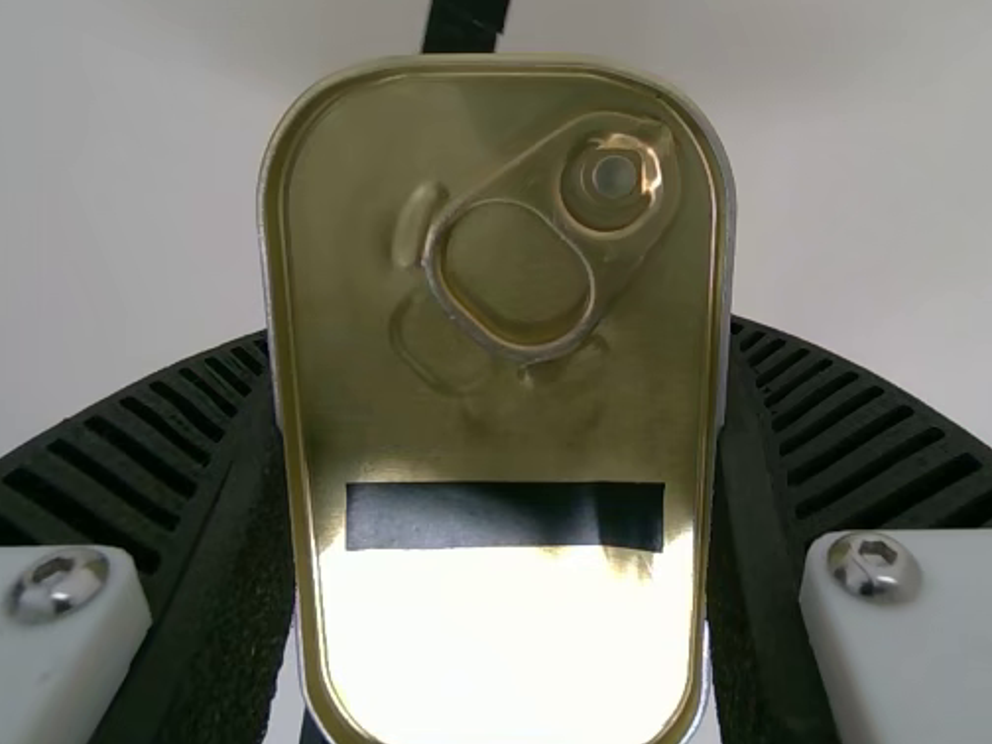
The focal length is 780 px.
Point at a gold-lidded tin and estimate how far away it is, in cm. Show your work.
Position in the image: (498, 229)
Edges: (278, 406), (721, 406)
Apparent span = 721 - 278 = 443 px
Real span ~ 5.3 cm
Distance from the camera = focal length * real span / apparent span = 780 * 5.3 / 443 = 9.3 cm
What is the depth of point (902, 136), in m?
0.206
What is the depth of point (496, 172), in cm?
8.9
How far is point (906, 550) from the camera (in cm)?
6.4
